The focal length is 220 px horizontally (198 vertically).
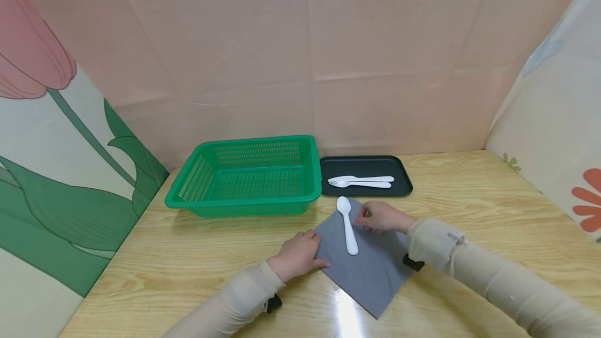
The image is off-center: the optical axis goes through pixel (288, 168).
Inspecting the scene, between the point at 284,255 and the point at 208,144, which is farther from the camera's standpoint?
the point at 208,144

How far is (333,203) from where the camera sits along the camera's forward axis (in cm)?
56.2

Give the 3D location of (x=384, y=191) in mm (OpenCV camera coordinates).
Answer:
(249, 66, 577)

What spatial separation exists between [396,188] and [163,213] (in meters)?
0.62

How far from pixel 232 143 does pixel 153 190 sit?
0.28 m

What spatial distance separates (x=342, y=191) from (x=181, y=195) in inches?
15.66

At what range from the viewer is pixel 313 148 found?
574 mm

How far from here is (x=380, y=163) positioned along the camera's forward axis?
2.134 feet

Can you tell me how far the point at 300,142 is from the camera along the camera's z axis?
641mm

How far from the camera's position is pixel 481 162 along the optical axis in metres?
0.64

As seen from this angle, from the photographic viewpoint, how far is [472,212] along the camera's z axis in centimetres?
50.6

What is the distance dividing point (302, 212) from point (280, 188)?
4.73 inches

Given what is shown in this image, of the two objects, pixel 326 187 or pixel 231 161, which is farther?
pixel 231 161

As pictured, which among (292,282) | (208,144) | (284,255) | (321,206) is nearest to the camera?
(284,255)

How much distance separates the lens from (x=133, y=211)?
0.58 metres

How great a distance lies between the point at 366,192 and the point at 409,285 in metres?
0.24

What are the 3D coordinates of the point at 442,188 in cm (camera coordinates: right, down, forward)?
(39.3, 5.7, 56.9)

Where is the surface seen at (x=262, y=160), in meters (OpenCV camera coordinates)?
(-0.081, -0.028, 0.693)

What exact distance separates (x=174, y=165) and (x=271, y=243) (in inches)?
18.87

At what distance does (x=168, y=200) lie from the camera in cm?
48.7

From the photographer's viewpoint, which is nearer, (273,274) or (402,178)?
(273,274)

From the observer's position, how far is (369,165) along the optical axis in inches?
25.54

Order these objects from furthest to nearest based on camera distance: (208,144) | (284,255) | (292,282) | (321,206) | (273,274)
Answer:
(208,144), (321,206), (292,282), (284,255), (273,274)
